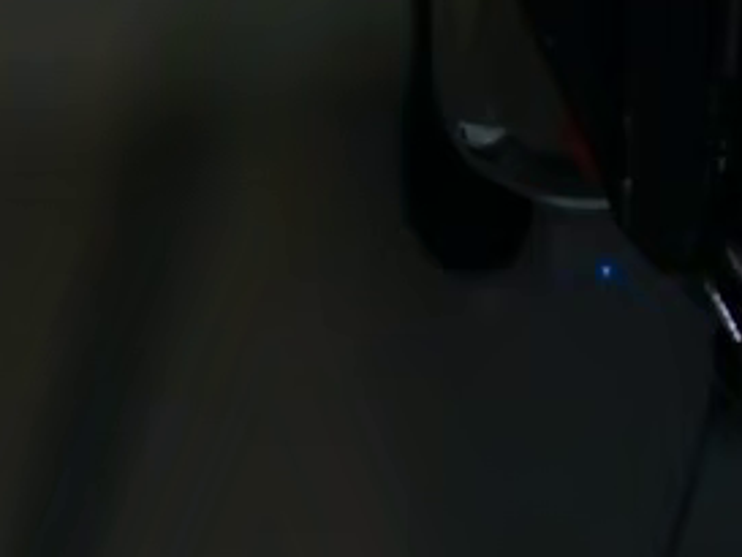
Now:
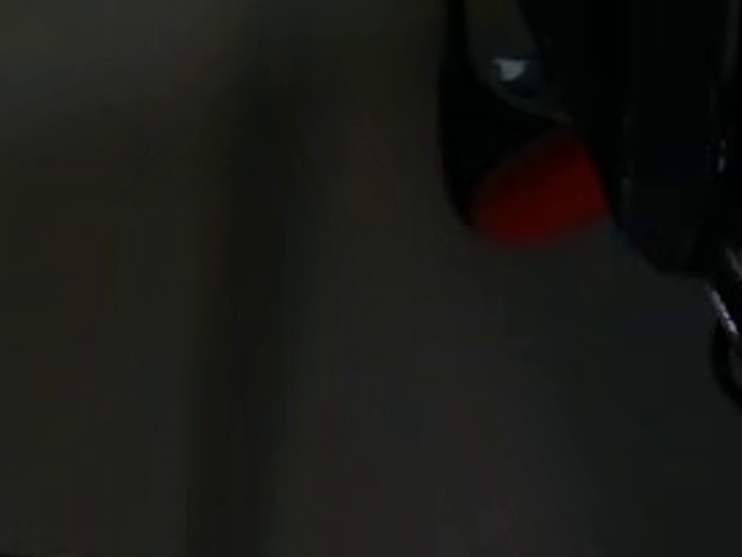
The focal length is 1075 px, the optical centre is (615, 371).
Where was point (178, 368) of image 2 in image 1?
[28, 390]
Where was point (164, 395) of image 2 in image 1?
[10, 416]
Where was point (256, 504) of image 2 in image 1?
[88, 540]
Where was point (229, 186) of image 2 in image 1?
[110, 215]
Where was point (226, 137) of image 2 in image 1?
[114, 167]
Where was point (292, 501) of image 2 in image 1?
[125, 542]
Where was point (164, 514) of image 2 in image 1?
out of view
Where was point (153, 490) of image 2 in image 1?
out of view
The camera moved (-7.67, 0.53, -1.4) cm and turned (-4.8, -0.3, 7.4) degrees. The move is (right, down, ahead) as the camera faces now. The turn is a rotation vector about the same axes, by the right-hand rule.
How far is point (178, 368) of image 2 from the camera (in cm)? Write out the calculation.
Match in image 1: (28, 390)
Lens distortion: small
With the camera's turn undone = (28, 390) rotated by (4.8, 0.3, -7.4) degrees = (37, 375)
Shift in x = 37 − 178 = -141 px
Pixels from centre = 37 − 615 = -578 px
Depth = (focal length × move right − pixels from centre × move ahead) / shift = (1075 × (-7.67) − (-578) × (-1.4)) / (-141) = (-8245.25 − 809.2) / (-141) = -9054.45 / (-141) = 64.2 cm
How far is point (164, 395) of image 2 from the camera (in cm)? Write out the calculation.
Match in image 1: (10, 416)
Lens distortion: small
With the camera's turn undone = (10, 416) rotated by (4.8, 0.3, -7.4) degrees = (24, 403)
Shift in x = 24 − 164 = -140 px
Pixels from centre = 24 − 615 = -591 px
Depth = (focal length × move right − pixels from centre × move ahead) / shift = (1075 × (-7.67) − (-591) × (-1.4)) / (-140) = (-8245.25 − 827.4) / (-140) = -9072.65 / (-140) = 64.8 cm
